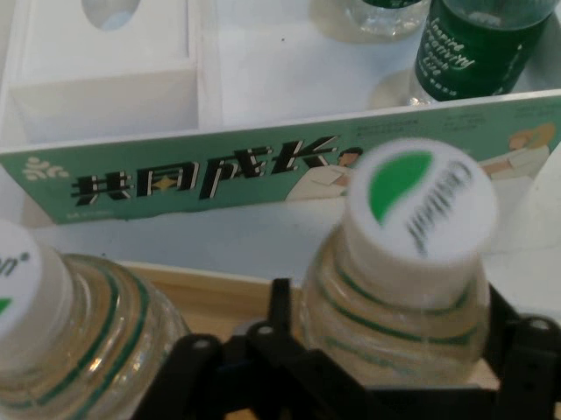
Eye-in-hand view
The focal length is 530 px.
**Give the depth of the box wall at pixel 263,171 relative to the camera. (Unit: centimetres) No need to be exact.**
Estimated at 30 centimetres.

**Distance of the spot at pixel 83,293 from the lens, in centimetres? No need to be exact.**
About 13 centimetres.

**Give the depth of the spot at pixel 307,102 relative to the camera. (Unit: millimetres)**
I'd say 363 millimetres.

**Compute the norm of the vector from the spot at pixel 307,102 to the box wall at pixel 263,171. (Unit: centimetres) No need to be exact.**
Just about 9 centimetres.

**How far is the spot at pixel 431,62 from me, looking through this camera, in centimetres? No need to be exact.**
It's about 30 centimetres away.

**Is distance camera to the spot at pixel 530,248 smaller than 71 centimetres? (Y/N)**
Y.

